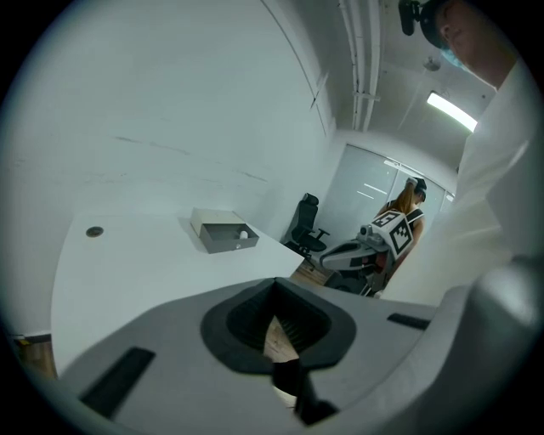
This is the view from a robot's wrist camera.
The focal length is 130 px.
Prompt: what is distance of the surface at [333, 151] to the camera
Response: 7.4 feet

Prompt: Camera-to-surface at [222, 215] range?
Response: 2.0 feet

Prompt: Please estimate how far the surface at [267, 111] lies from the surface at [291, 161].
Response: 2.1 feet

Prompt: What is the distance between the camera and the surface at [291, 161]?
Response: 4.3 feet

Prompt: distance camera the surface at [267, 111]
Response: 2.4 feet

